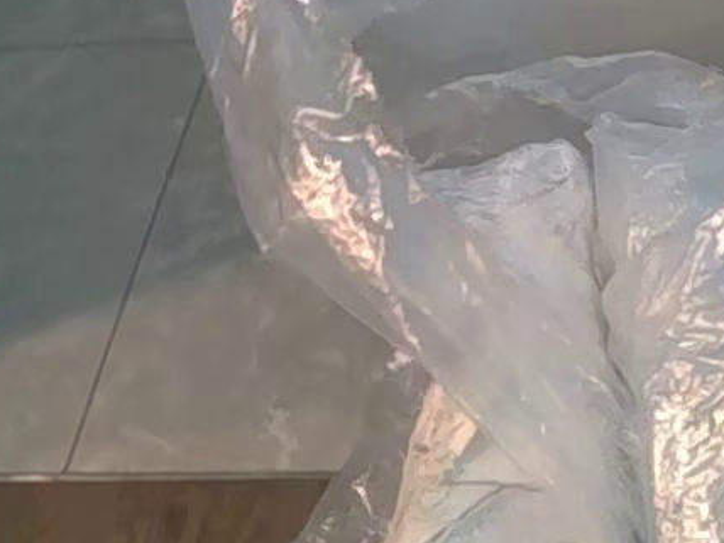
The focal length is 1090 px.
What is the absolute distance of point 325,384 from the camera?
97.1 cm

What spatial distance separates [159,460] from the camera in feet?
3.102

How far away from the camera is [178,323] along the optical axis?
105.0 cm

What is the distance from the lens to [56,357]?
1.044 m

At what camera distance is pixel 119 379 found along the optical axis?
3.321 ft

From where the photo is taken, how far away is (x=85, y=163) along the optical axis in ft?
4.043

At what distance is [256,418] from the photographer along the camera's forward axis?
0.960 meters

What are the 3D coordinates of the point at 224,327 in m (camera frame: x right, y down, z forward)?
(-0.124, 0.051, 1.038)

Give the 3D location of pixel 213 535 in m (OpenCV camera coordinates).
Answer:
(-0.114, 0.208, 0.890)

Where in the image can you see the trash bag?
[628,146]

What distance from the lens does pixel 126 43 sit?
1.387 m
